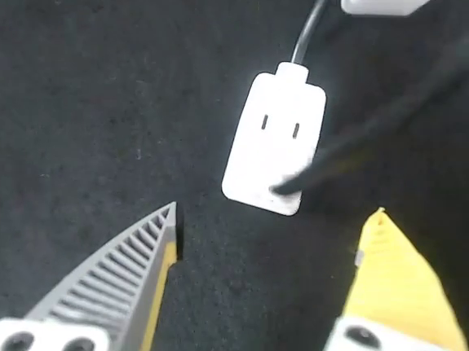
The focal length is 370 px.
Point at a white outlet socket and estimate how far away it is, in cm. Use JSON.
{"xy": [275, 153], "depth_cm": 13.4}
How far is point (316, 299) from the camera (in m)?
0.156
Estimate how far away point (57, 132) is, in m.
0.163
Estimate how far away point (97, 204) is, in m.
0.163
